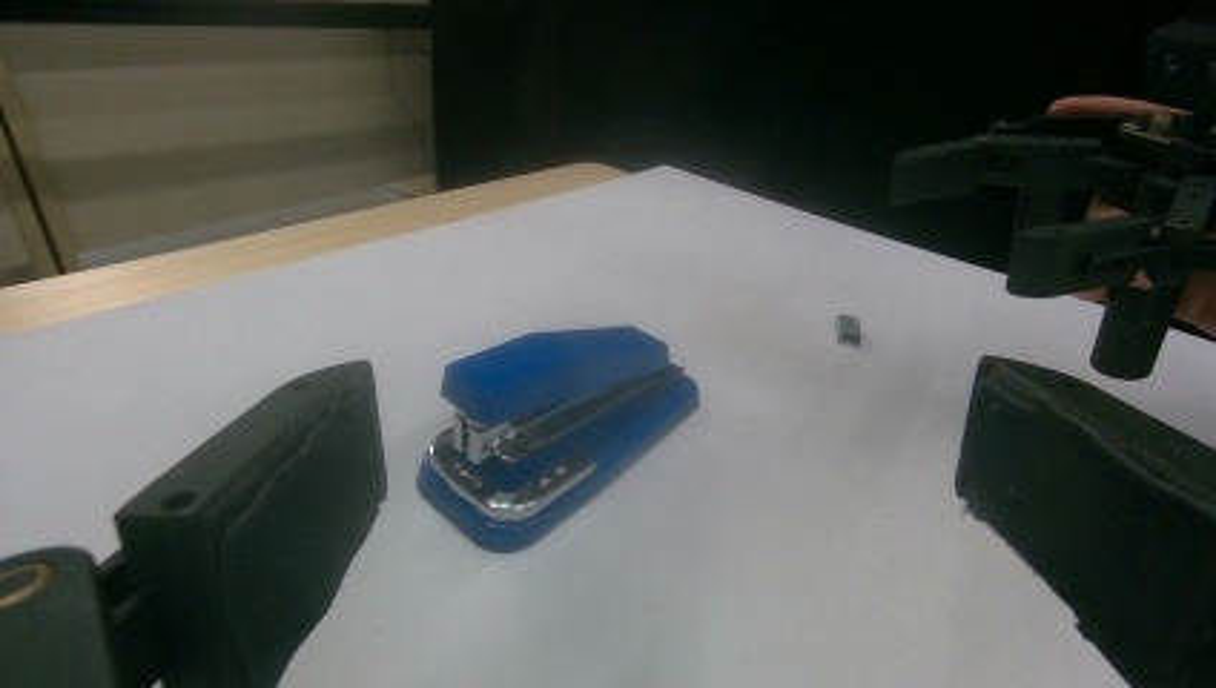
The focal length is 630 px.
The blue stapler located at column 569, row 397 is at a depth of 23.7 centimeters.
